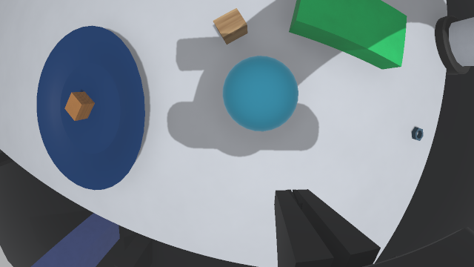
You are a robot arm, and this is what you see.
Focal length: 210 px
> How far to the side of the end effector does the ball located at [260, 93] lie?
left 17 mm
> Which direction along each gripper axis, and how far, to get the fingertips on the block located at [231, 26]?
left 40 mm, then up 120 mm, then forward 81 mm
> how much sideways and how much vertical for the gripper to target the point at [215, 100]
left 58 mm, then up 49 mm
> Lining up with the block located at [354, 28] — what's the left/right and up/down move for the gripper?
right 76 mm, then up 125 mm
